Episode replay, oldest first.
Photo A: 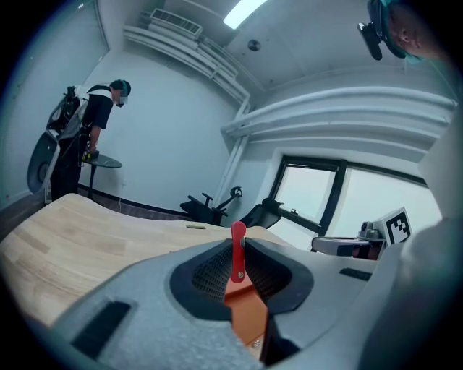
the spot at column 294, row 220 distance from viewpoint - 1.3 m
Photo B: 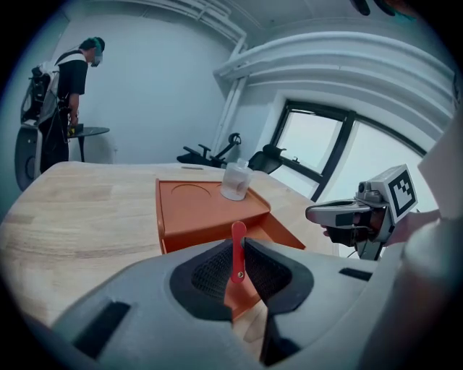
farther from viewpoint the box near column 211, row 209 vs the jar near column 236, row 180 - The jar
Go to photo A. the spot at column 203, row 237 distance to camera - 0.5 m
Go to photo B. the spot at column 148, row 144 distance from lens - 1.5 m
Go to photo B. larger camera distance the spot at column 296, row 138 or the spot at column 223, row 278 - The spot at column 296, row 138
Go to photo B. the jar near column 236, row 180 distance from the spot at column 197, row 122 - 2.0 m
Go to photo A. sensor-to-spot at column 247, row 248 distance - 0.1 m
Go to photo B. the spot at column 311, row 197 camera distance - 1.1 m
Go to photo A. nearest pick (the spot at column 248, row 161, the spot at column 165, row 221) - The spot at column 165, row 221
